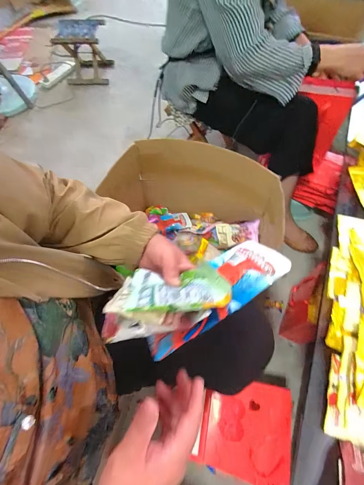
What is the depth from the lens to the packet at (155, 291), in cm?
31.5
